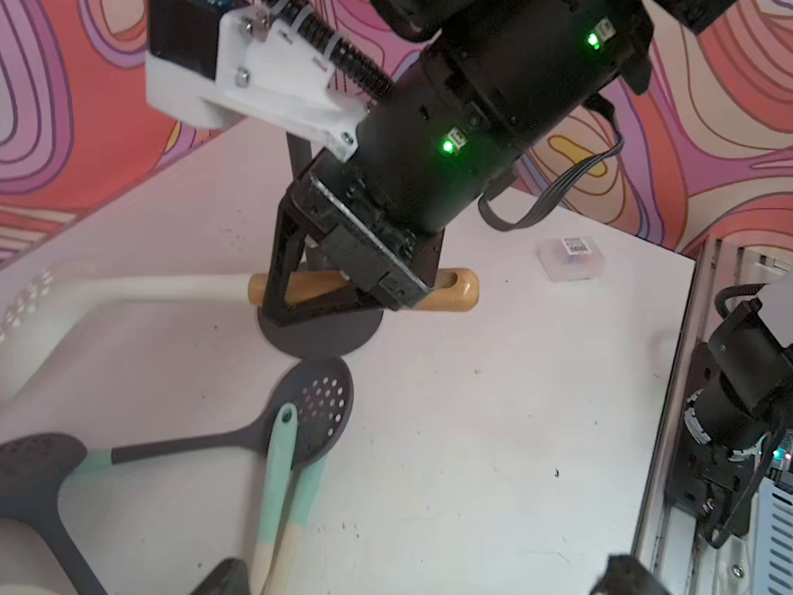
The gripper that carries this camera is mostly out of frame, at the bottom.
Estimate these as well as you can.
sideways alignment to the white skimmer at (44, 330) - left by 23 centimeters
tool tip to the white skimmer at (44, 330) along axis - 19 centimeters
